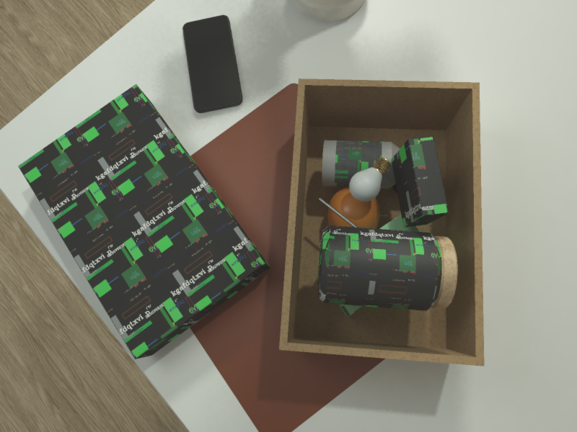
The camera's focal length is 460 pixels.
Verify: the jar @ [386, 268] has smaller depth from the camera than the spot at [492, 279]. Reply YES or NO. YES.
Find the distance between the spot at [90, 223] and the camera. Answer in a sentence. The distance from the camera to the spot at [90, 223] is 57.8 cm.
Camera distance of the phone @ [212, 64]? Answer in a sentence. Seen from the camera, the phone @ [212, 64] lies at a depth of 66.4 cm.
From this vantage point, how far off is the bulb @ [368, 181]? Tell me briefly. The camera depth at the bulb @ [368, 181] is 49.7 cm.
